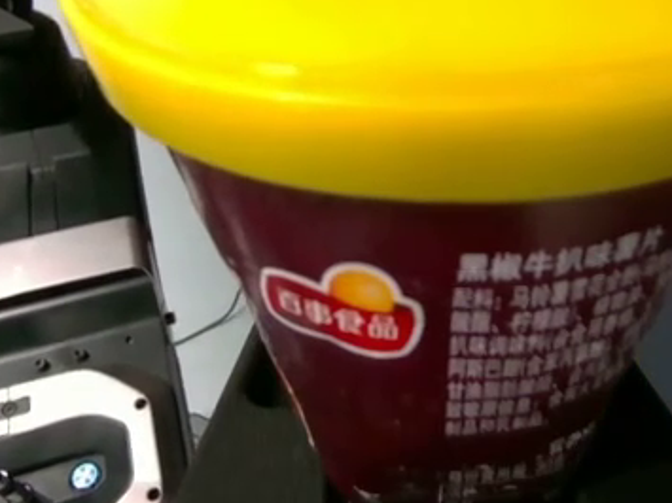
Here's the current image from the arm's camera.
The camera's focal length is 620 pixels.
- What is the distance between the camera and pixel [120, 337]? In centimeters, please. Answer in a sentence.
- Relative to the camera, pixel [120, 337] sits at a depth of 43.4 cm.
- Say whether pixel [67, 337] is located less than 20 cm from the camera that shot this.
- no
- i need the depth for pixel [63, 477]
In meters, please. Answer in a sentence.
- Relative to the camera, pixel [63, 477] sits at a depth of 0.383 m.
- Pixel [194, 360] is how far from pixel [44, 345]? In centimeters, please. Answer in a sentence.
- A straight line from pixel [44, 345] to pixel [194, 360] would be 78.7 cm long.
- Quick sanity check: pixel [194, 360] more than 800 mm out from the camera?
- yes
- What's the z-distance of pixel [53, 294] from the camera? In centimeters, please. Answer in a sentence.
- The depth of pixel [53, 294] is 42.6 cm.
